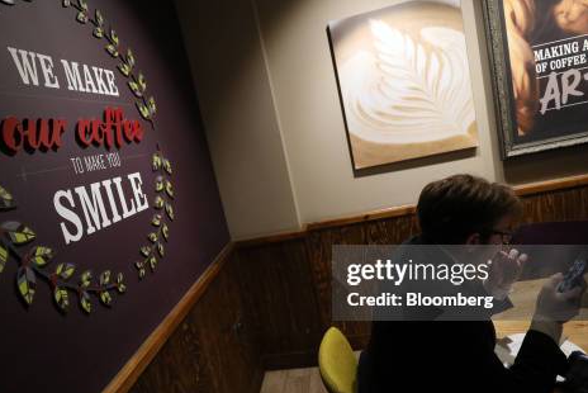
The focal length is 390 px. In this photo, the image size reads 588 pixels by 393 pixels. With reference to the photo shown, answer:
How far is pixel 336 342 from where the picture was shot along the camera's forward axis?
1149 mm

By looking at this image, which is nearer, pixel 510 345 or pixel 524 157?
pixel 510 345

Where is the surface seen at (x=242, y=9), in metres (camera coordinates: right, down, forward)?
(-0.31, -1.10, 2.26)

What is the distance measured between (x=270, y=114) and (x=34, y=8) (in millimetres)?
1468

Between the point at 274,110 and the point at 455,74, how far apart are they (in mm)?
1062

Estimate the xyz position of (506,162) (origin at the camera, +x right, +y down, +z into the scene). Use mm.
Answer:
(1255, -200, 2427)

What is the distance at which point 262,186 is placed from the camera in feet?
8.11

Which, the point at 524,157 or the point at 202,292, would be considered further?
the point at 524,157

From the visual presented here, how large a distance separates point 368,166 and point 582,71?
123cm

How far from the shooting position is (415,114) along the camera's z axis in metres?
2.37

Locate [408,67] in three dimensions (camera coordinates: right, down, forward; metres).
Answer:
(0.65, -0.74, 2.31)

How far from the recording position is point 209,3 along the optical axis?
7.46 ft

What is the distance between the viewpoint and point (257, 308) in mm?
2592

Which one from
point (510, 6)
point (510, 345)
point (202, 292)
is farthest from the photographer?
point (510, 6)

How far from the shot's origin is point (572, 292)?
3.26 ft

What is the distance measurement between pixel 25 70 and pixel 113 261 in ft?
1.95

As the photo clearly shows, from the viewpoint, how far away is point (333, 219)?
2512mm

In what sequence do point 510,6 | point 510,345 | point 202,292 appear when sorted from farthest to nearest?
point 510,6 > point 202,292 > point 510,345

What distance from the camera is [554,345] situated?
938 millimetres

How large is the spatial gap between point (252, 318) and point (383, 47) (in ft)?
6.16

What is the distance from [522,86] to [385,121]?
75 cm

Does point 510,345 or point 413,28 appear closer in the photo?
point 510,345

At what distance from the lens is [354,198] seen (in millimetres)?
2517
